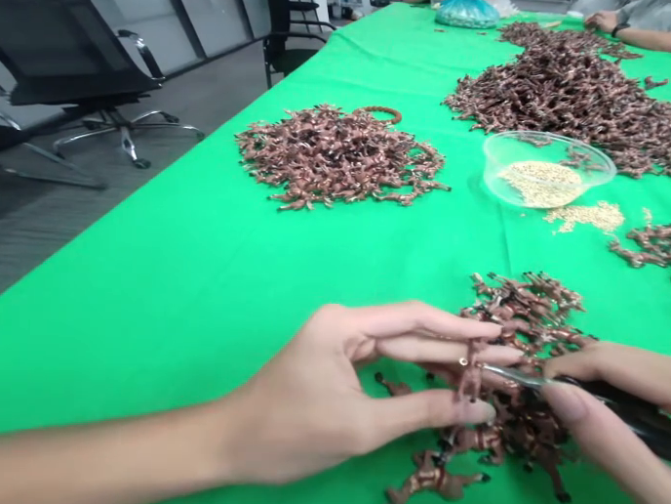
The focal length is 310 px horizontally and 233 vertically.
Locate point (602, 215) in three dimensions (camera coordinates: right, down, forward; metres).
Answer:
(0.296, -0.050, 0.286)

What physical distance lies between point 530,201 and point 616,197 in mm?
122

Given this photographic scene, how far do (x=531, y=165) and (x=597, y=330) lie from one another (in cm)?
25.6

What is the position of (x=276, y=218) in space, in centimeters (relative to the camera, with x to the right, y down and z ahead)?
(-5.7, -4.8, 33.3)

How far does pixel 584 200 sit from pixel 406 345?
32.6 centimetres

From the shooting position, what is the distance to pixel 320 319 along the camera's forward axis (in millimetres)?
159

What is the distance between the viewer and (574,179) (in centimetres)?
29.7

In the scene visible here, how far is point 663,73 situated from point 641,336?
1107 mm

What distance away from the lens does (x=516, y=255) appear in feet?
0.877

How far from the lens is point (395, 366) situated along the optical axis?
219 millimetres

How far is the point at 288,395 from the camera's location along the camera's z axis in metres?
0.155

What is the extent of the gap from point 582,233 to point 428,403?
0.270 metres

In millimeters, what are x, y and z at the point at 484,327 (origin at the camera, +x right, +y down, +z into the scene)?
(75, 50, 152)

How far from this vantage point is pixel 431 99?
0.520m

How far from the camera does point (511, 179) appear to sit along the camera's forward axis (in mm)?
329

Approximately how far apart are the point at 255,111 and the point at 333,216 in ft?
1.082

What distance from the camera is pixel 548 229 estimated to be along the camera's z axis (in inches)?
11.17

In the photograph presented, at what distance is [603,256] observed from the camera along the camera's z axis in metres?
0.255
